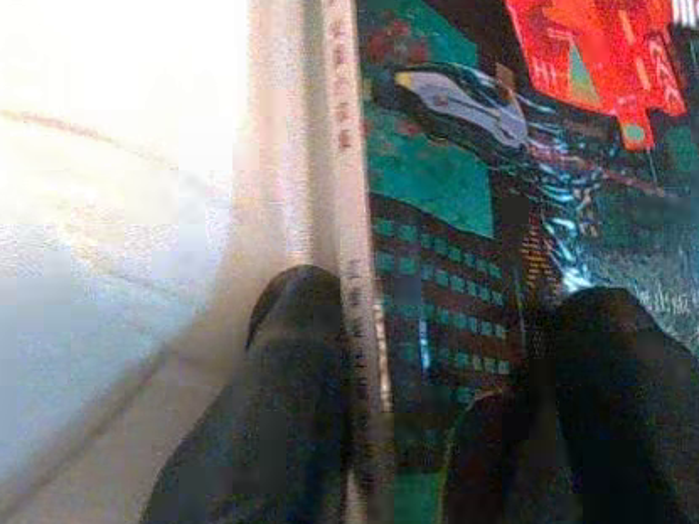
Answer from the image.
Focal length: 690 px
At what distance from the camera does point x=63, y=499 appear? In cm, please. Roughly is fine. 8 cm
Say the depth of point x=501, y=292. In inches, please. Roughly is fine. 4 in
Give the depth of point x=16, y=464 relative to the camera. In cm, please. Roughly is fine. 8 cm
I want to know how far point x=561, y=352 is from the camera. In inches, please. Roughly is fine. 3 in
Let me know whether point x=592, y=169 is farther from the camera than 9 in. no
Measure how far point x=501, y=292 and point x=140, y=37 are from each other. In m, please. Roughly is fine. 0.06 m
